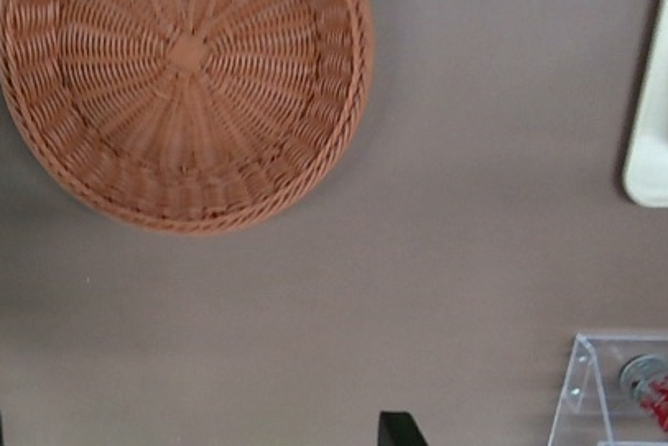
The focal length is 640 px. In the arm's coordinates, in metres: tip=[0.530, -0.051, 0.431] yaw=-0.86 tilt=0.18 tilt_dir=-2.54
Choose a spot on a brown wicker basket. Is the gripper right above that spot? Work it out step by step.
Brown wicker basket: pixel (185, 38)
Spot straight below the gripper: (234, 113)
Gap right in the picture ≈ -0.040 m
Gap up in the picture ≈ 0.064 m
Picture right, in the arm's axes = (cos(yaw), sin(yaw)) = (cos(-0.86), sin(-0.86)) = (0.652, -0.758)
Picture up, in the arm's axes = (-sin(yaw), cos(yaw)) = (0.758, 0.652)
Move = gap right × picture right + gap up × picture up = -0.040 × (0.652, -0.758) + 0.064 × (0.758, 0.652) = (0.022, 0.072) m
Target = tip + move = (0.530, -0.051) + (0.022, 0.072) = (0.552, 0.021) m
Distance to move = √(0.022² + 0.072²) = 0.075 m
Lined up (within 0.02 m)? 0.075 ≥ 0.02, so no
